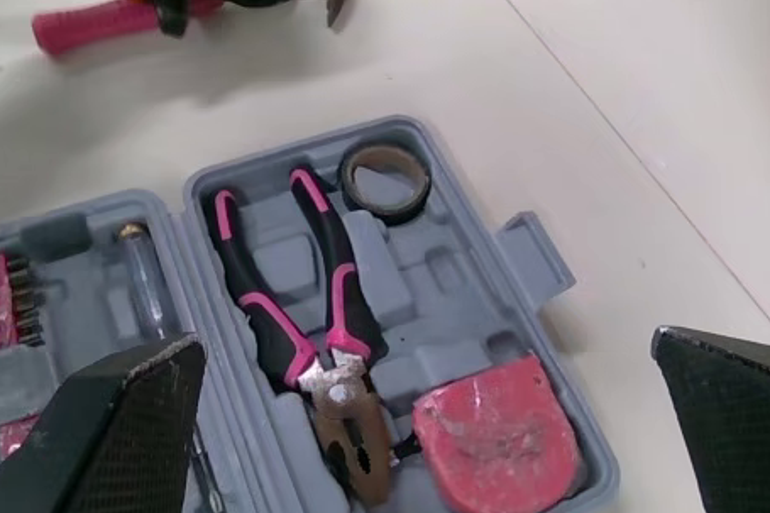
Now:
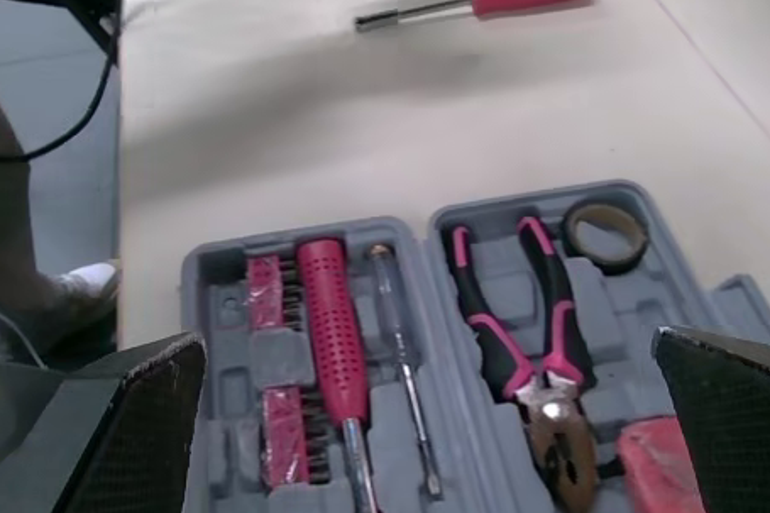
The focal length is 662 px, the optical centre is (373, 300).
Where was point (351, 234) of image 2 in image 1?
[92, 216]
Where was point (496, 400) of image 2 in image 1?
[276, 391]
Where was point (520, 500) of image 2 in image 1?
[309, 503]
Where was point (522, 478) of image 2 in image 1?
[310, 477]
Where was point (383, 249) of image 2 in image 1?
[134, 229]
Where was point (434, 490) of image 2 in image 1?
[216, 508]
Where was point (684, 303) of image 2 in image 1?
[472, 248]
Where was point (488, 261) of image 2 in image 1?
[261, 225]
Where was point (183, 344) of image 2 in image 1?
on the gripper
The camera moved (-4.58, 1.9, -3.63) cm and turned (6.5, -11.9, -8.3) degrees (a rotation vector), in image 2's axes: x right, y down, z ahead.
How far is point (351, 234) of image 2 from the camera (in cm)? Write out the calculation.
Same point in image 1: (92, 216)
Lens distortion: small
Without the rotation = (92, 216) rotated by (-6.5, 11.9, 8.3) degrees = (253, 267)
Parallax in x = 253 - 351 = -98 px
Pixels from centre = 253 - 373 = -120 px
Depth = (focal length * move right - pixels from centre * move ahead) / parallax = (662 * (-4.58) - (-120) * (-3.63)) / (-98) = (-3031.96 - 435.6) / (-98) = -3467.56 / (-98) = 35.4 cm
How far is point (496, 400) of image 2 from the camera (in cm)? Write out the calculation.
Same point in image 1: (276, 391)
Lens distortion: small
Without the rotation = (276, 391) rotated by (-6.5, 11.9, 8.3) degrees = (396, 462)
Parallax in x = 396 - 496 = -100 px
Pixels from centre = 396 - 373 = 23 px
Depth = (focal length * move right - pixels from centre * move ahead) / parallax = (662 * (-4.58) - 23 * (-3.63)) / (-100) = (-3031.96 - (-83.49)) / (-100) = -2948.47 / (-100) = 29.5 cm
